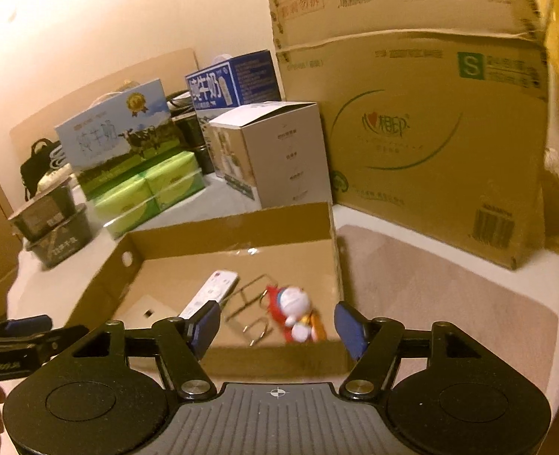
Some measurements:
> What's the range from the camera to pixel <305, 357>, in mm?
Approximately 212 mm.
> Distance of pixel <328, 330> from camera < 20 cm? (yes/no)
No.
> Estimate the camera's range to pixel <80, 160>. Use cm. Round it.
Approximately 50 cm.
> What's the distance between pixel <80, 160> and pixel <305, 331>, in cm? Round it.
Approximately 60 cm.
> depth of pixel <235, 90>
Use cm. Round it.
Approximately 45 cm.
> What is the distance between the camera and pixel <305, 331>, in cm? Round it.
Approximately 25 cm.
